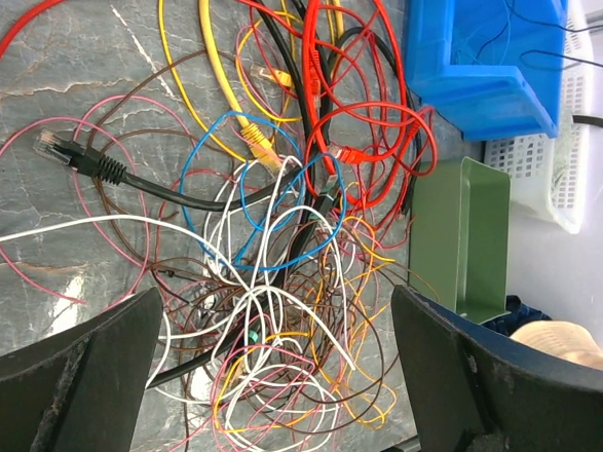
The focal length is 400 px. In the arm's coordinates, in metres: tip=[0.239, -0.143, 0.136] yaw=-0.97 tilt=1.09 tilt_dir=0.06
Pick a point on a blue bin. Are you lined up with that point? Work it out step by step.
Blue bin: at (494, 89)
Spot straight below the gripper: (126, 277)
Error right in the picture ≈ 0.358 m
Error up in the picture ≈ 0.183 m
Picture right, in the arm's axes = (cos(yaw), sin(yaw)) = (cos(-0.97), sin(-0.97)) = (0.565, -0.825)
Picture up, in the arm's axes = (-sin(yaw), cos(yaw)) = (0.825, 0.565)
Move = error right × picture right + error up × picture up = 0.358 × (0.565, -0.825) + 0.183 × (0.825, 0.565) = (0.353, -0.192) m
New position = tip + move = (0.239, -0.143) + (0.353, -0.192) = (0.592, -0.335) m
Distance to move = √(0.353² + (-0.192)²) = 0.402 m
Lined up (within 0.02 m)? 0.402 ≥ 0.02, so no
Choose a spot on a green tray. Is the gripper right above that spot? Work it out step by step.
Green tray: at (457, 241)
Spot straight below the gripper: (126, 277)
Error right in the picture ≈ 0.346 m
Error up in the picture ≈ 0.021 m
Picture right, in the arm's axes = (cos(yaw), sin(yaw)) = (cos(-0.97), sin(-0.97)) = (0.565, -0.825)
Picture up, in the arm's axes = (-sin(yaw), cos(yaw)) = (0.825, 0.565)
Move = error right × picture right + error up × picture up = 0.346 × (0.565, -0.825) + 0.021 × (0.825, 0.565) = (0.213, -0.274) m
New position = tip + move = (0.239, -0.143) + (0.213, -0.274) = (0.452, -0.417) m
Distance to move = √(0.213² + (-0.274)²) = 0.347 m
Lined up (within 0.02 m)? 0.347 ≥ 0.02, so no
